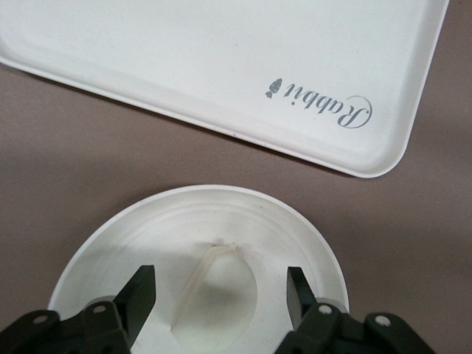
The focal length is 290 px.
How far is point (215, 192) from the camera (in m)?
0.181
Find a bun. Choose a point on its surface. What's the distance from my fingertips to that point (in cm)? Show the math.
Where the fingertips would meet: pixel (220, 288), depth ≈ 16.4 cm
Bun: pixel (219, 285), depth ≈ 16.0 cm
Forward = object depth - fingertip depth = 16.0 - 16.4 = -0.4 cm
Right of the fingertips ≈ 0.0 cm
Down from the fingertips ≈ -0.3 cm
Total distance = √(forward² + right² + down²) = √((-0.4)² + 0.0² + (-0.3)²) = 0.5 cm
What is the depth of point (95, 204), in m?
0.189
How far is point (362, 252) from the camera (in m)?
0.227
